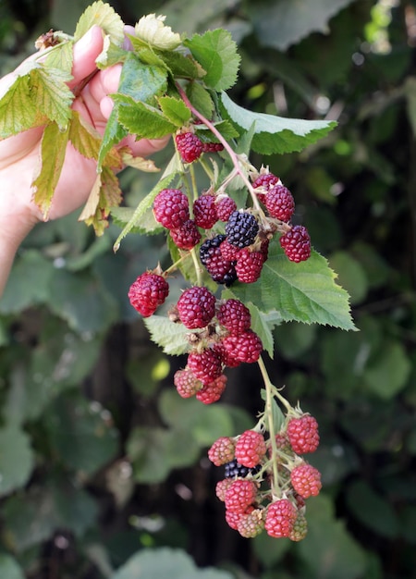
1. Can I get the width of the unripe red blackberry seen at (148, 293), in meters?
Approx. 0.019 m
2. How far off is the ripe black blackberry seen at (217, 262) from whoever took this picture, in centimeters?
Approx. 50.5 cm
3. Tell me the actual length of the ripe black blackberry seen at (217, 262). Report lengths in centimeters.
Approx. 2.6 cm
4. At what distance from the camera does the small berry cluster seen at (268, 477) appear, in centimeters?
Approx. 51.9 cm
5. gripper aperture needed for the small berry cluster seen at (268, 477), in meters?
Approx. 0.059 m
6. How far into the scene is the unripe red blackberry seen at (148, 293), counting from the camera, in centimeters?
Approx. 51.5 cm
